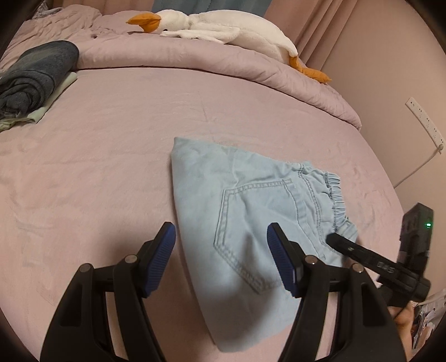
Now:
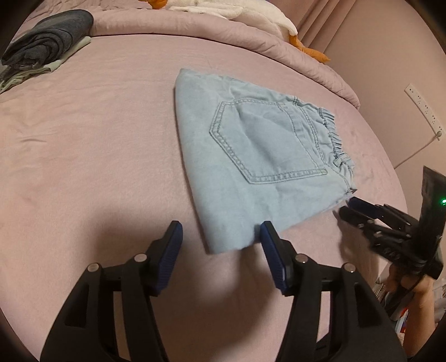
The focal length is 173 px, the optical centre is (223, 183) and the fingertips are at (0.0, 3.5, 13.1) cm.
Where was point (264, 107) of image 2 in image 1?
[270, 192]
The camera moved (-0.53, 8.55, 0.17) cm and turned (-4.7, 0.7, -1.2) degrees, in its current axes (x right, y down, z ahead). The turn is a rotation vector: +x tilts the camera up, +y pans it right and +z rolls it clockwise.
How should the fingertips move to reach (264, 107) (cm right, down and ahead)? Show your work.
Same point in image 1: (270, 192)
Lens distortion: too large to triangulate
Estimated depth ≈ 18.2 cm
Right of the camera ≈ 4.8 cm
Down from the camera ≈ -8.8 cm
From the fingertips = (right, down, depth) - fingertips = (4.8, -8.8, 18.2) - (0.0, 3.5, 13.1) = (4.8, -12.3, 5.1) cm
Would the fingertips close on that exact spot? no
